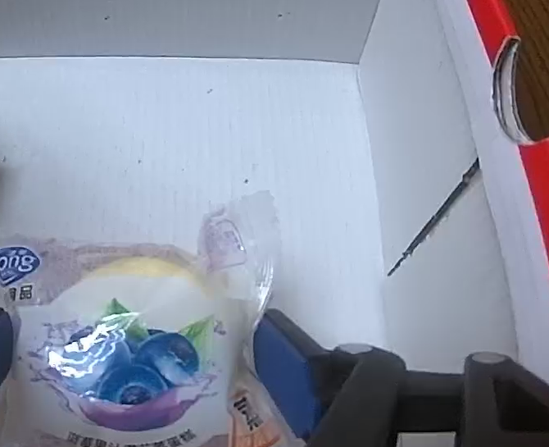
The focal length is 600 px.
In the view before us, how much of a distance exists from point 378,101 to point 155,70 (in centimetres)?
9.4

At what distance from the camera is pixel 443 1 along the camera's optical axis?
16.6 centimetres

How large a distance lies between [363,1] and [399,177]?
0.243 ft

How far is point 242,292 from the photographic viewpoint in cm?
14.4

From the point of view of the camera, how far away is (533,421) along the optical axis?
0.08 metres

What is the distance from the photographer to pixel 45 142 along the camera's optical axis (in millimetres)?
227

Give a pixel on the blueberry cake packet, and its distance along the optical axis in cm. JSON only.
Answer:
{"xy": [141, 340], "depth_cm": 12.8}

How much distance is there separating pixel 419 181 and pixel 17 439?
0.14 meters

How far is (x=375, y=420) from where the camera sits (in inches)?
3.12

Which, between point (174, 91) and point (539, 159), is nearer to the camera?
point (539, 159)

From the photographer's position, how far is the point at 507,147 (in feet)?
0.44

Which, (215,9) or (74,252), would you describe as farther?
(215,9)

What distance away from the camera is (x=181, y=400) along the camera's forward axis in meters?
0.13

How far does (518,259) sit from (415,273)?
6.5 cm

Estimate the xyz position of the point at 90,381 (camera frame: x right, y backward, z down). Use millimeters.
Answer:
(-38, -124, 35)

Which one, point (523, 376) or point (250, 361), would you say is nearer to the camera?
point (523, 376)

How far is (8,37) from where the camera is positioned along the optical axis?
0.23 meters

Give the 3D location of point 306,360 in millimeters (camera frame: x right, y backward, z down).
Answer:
(6, -108, 24)
